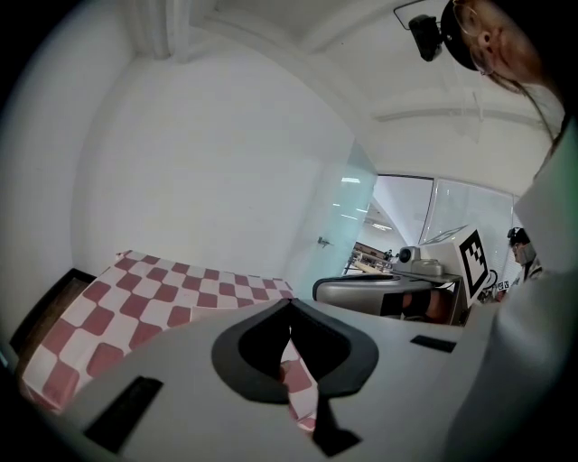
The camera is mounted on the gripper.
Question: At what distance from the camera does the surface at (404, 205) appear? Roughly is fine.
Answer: 2.65 m

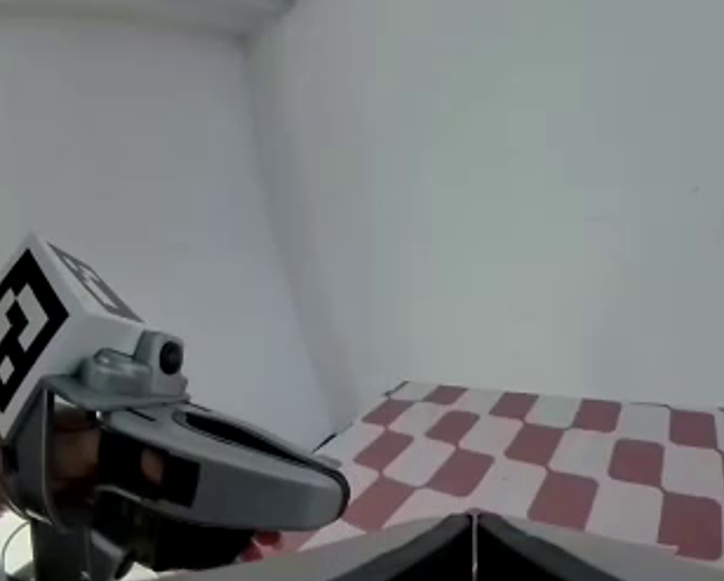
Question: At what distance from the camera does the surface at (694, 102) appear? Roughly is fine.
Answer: 0.60 m

